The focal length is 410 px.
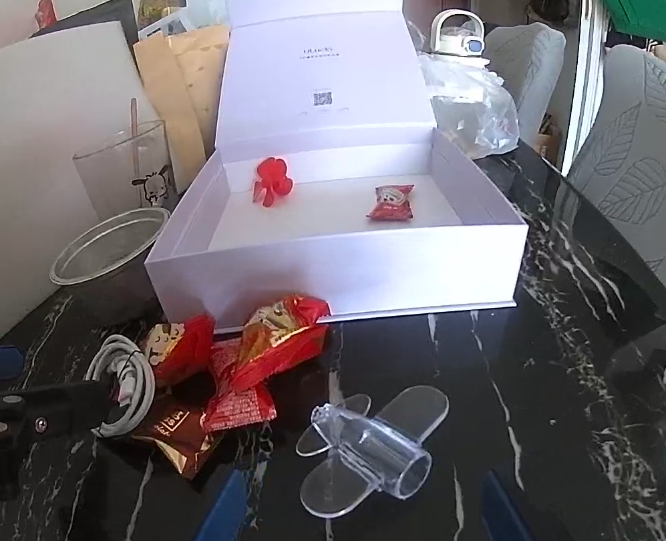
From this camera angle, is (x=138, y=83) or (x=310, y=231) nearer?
(x=310, y=231)

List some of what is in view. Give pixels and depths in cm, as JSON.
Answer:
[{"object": "red propeller", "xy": [272, 181], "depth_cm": 38.0}, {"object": "open white box", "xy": [338, 274], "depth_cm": 23.0}]

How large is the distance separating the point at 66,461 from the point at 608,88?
74.7cm

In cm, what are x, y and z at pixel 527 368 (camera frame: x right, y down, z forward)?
(10.7, 5.0, 20.3)

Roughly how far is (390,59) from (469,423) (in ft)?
1.340

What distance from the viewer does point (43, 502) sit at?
0.155 meters

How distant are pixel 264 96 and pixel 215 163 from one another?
0.101 meters

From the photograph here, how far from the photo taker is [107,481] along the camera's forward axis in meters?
0.166

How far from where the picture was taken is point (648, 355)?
0.200 meters

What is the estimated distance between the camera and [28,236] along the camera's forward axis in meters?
0.300

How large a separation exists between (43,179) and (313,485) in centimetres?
35.6

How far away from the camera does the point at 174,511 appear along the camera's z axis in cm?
15.2

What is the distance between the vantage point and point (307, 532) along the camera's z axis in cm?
14.2

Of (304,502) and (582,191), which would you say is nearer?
(304,502)

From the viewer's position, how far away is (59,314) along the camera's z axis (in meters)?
0.296

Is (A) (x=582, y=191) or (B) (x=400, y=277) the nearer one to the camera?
(B) (x=400, y=277)

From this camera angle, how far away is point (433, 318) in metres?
0.243

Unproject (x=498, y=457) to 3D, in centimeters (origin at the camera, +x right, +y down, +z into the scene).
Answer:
(7.6, 8.2, 16.1)
